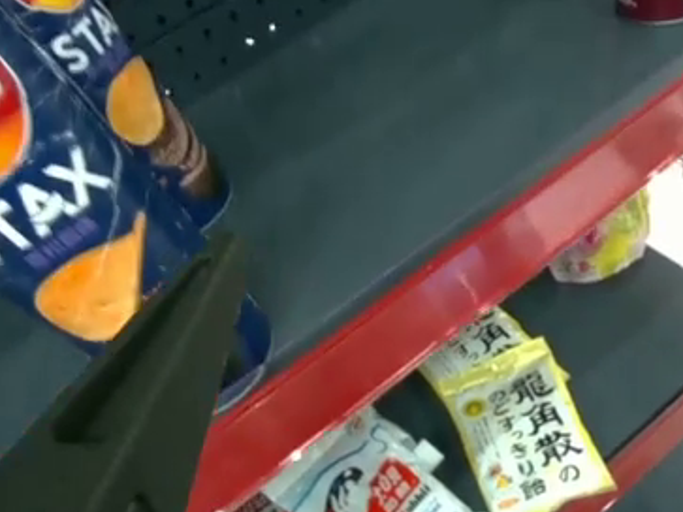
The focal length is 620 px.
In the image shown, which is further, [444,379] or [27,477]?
[444,379]

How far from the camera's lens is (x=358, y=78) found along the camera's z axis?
45.1cm

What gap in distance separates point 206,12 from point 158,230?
0.32 metres

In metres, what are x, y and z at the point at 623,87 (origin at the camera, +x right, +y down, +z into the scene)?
(0.154, -0.092, 0.324)

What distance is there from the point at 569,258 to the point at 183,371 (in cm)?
69.4

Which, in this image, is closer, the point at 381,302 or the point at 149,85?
the point at 381,302

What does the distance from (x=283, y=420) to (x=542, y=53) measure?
0.27 meters

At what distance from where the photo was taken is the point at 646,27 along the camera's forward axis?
35.3cm

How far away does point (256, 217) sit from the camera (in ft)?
1.26

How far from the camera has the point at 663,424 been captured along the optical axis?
23.77 inches

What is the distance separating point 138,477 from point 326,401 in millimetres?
222

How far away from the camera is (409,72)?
16.85 inches

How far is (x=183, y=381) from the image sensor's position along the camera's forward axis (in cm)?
10.0

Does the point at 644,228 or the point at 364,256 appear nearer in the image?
the point at 364,256

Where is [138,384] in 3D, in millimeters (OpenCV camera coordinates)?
(-28, 18, 93)

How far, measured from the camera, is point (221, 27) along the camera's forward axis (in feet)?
1.69

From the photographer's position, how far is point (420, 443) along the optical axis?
661 millimetres
